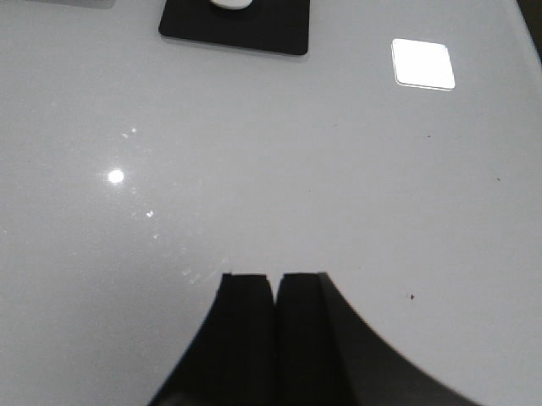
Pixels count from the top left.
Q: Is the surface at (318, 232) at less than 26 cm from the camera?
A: No.
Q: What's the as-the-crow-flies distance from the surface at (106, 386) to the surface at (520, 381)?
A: 30.8 cm.
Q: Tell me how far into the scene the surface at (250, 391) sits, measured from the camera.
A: 7.0 cm.
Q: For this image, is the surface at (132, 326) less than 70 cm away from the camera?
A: Yes.
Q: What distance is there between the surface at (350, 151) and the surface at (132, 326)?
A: 24.9 cm.
